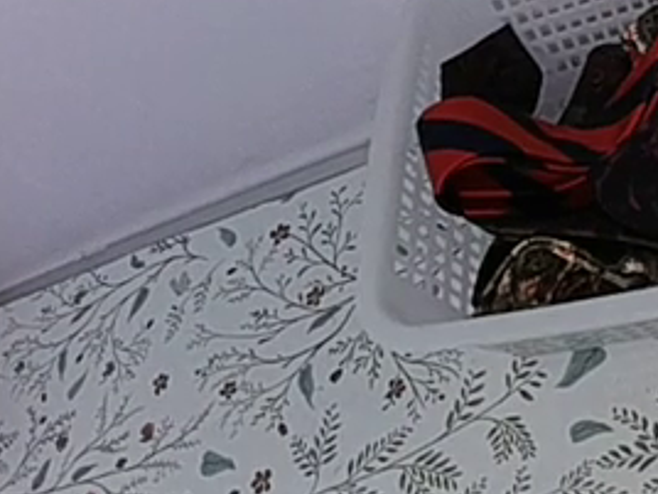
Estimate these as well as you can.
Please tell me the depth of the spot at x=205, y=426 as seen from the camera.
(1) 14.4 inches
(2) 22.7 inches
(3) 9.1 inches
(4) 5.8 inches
(2)
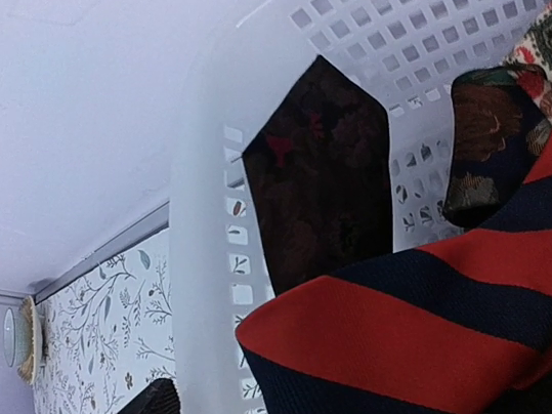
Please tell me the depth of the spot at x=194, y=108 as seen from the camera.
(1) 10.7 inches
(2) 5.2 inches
(2)
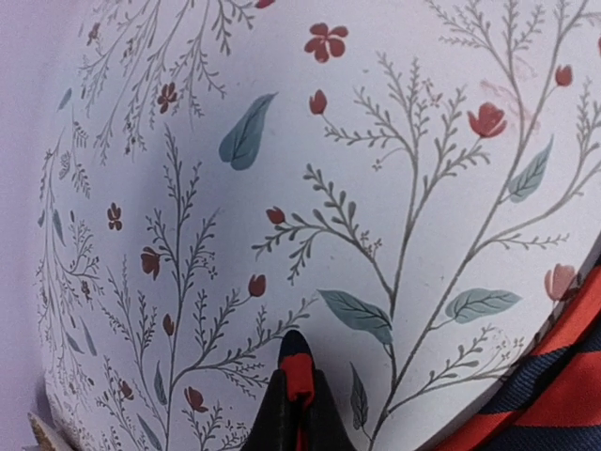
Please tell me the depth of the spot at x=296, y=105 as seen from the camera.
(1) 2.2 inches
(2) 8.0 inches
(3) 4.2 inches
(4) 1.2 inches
(3)
